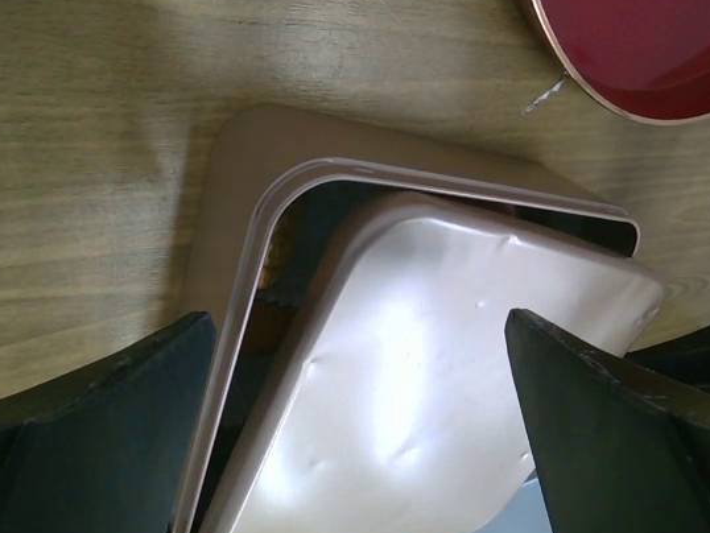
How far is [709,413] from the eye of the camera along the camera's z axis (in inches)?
2.73

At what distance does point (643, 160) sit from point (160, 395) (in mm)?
295

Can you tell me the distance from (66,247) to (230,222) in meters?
0.06

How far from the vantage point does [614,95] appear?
0.23 metres

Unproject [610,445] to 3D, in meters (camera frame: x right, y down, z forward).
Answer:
(0.043, 0.030, 0.086)

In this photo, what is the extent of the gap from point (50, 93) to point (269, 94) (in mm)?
67

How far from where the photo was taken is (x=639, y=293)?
20.9 cm

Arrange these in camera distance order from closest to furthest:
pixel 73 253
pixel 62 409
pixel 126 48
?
1. pixel 62 409
2. pixel 126 48
3. pixel 73 253

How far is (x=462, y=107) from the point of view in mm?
217

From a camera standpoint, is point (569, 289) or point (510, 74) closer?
point (569, 289)

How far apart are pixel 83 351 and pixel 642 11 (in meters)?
0.28

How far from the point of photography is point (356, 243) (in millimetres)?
134

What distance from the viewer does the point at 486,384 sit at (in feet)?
0.66

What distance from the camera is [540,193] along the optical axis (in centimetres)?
18.3

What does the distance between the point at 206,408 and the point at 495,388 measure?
0.11 metres

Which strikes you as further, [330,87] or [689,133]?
[689,133]

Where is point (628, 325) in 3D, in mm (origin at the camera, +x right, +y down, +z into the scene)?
(119, 25, 220)

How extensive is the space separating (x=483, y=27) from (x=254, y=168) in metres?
0.12

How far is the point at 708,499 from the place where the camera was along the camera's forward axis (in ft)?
0.20

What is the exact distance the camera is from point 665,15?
23.8 centimetres

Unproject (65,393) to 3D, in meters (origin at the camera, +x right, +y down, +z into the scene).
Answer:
(-0.048, 0.021, 0.086)

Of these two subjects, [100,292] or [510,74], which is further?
[510,74]

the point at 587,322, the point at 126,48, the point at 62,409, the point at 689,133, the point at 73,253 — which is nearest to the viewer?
the point at 62,409
